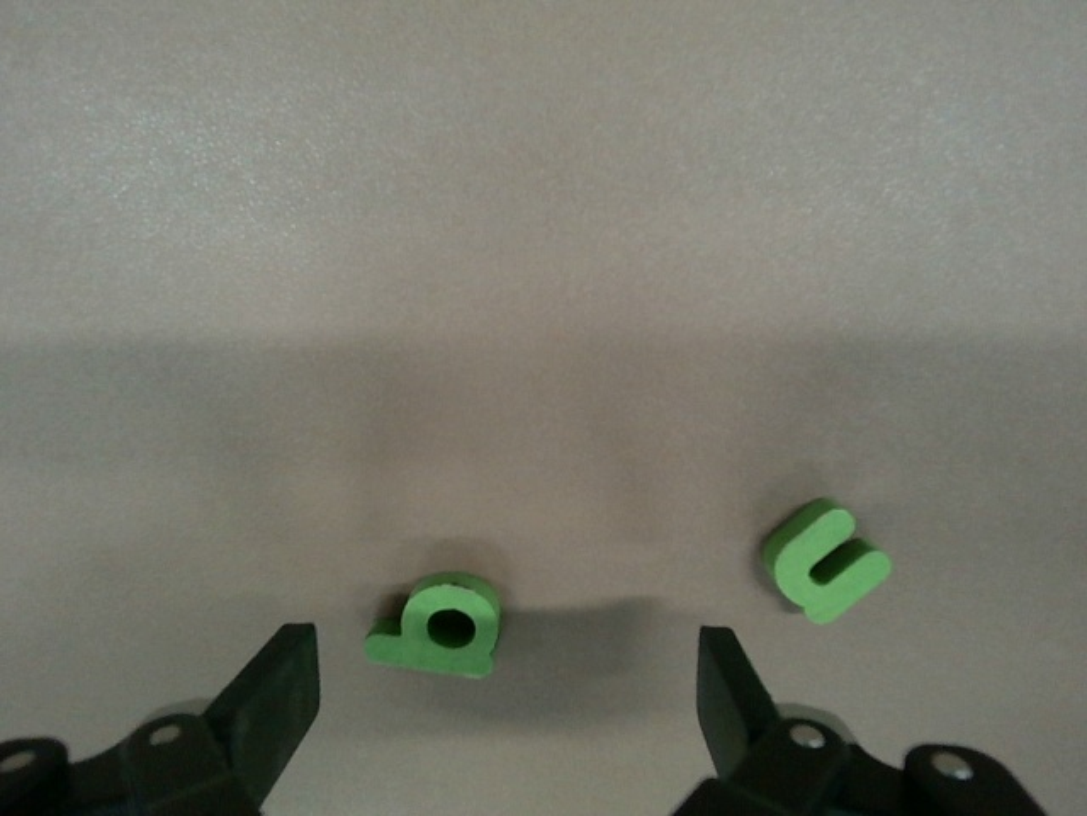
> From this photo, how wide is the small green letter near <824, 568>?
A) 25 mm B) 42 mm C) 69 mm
A)
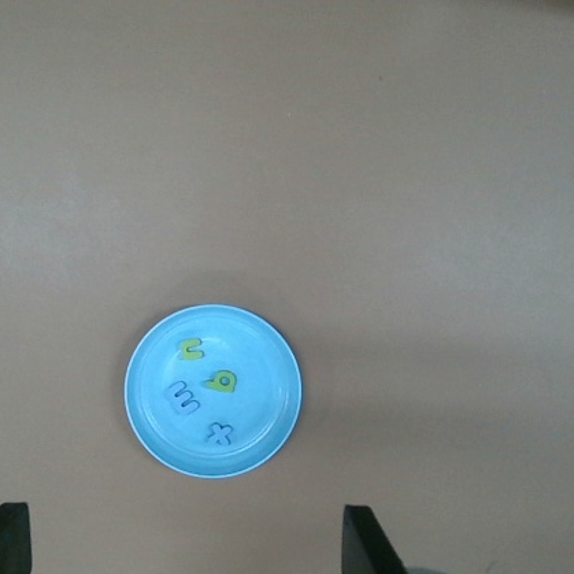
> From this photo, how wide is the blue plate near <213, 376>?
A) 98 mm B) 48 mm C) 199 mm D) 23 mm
C)
